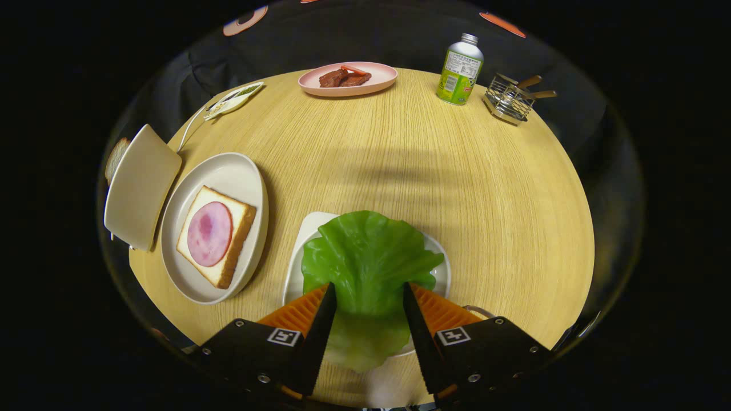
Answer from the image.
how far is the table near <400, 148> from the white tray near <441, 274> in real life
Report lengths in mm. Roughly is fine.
around 176 millimeters
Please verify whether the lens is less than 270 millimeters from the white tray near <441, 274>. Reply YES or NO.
YES
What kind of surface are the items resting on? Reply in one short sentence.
They are resting on a light wooden table with a curved edge.
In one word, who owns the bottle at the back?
Unknown
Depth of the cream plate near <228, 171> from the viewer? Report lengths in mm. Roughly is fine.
around 198 millimeters
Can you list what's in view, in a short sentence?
There is a leafy green on a plate, a slice of bread topped with a round pink slice, a pink plate of brown food, a green and white bottle, a small wire basket and a gripper.
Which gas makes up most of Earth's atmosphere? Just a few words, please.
Mostly nitrogen
